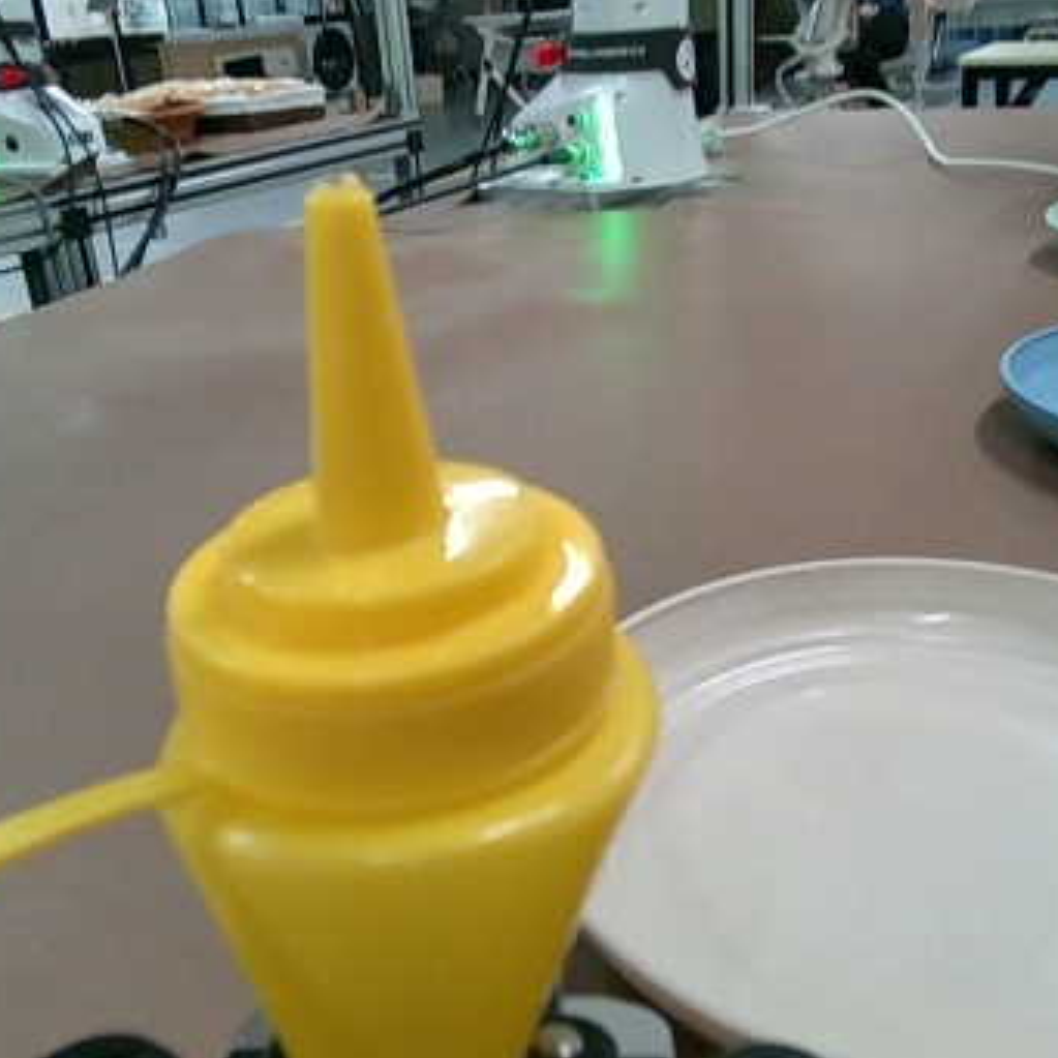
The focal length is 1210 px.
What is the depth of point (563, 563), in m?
0.105
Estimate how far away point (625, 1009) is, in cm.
14.2
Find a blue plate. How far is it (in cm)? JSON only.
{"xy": [1044, 370], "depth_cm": 55.2}
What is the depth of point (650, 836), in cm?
28.7
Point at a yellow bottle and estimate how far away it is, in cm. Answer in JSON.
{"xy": [417, 727], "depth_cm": 9.4}
